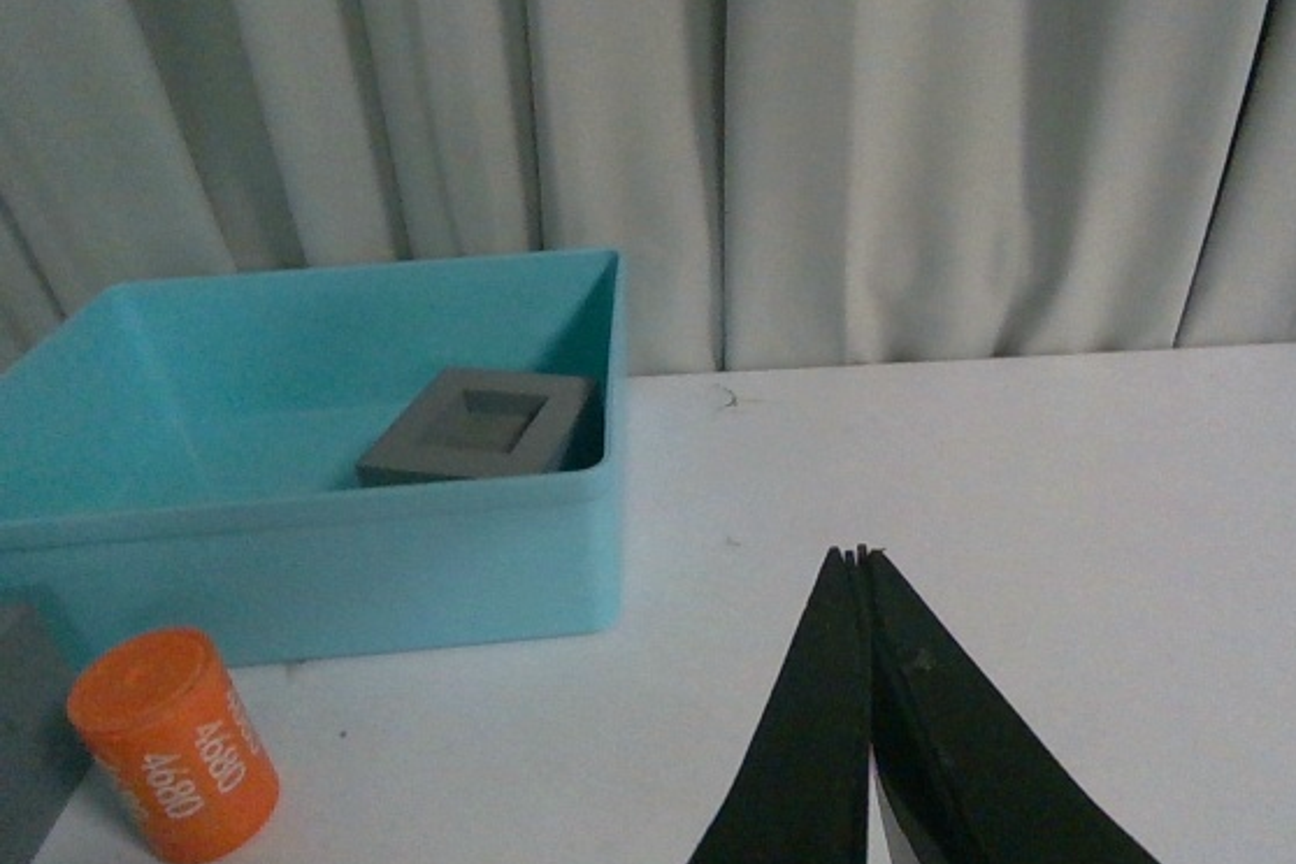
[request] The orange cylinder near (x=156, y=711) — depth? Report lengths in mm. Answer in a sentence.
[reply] The depth of the orange cylinder near (x=156, y=711) is 311 mm.
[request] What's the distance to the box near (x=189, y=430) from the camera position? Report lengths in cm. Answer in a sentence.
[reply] Seen from the camera, the box near (x=189, y=430) lies at a depth of 60 cm.
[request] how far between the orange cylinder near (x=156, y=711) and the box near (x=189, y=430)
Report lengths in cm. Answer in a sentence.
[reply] The distance separating the orange cylinder near (x=156, y=711) and the box near (x=189, y=430) is roughly 34 cm.
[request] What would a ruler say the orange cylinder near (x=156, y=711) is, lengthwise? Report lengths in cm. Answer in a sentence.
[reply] Lengthwise, the orange cylinder near (x=156, y=711) comes in at around 9 cm.
